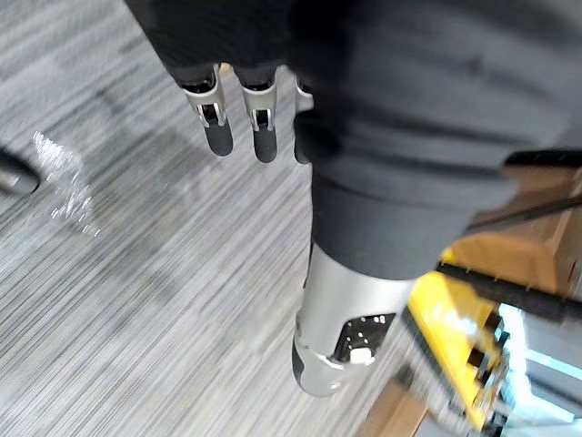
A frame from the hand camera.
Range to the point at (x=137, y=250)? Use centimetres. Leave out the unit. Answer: 57
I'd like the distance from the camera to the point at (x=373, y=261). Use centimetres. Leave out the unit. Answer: 8
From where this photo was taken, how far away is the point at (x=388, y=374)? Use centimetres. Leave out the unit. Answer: 129
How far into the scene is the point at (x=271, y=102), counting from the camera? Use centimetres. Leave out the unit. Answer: 14
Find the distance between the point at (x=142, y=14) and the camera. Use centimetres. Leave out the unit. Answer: 8
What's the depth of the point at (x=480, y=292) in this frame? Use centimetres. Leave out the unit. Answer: 61
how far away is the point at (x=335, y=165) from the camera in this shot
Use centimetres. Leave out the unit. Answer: 6
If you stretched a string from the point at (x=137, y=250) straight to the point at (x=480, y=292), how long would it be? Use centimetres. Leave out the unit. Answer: 74
